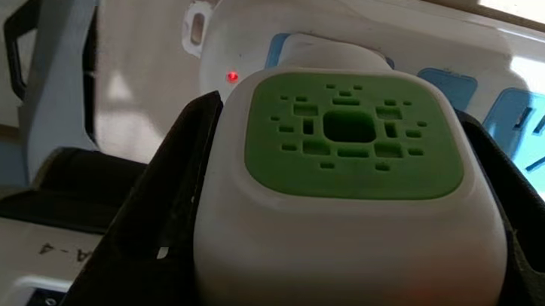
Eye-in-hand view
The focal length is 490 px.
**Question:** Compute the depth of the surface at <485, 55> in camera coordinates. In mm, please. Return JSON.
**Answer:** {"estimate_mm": 145}

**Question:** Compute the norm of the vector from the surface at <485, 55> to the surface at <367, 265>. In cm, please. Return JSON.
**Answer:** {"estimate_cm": 10.1}

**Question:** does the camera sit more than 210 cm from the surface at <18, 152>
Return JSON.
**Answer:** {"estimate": false}

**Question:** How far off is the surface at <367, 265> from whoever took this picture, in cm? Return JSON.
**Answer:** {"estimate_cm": 7.1}

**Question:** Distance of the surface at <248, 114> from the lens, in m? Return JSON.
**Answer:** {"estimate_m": 0.089}

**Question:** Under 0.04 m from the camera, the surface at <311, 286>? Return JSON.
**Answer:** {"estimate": false}

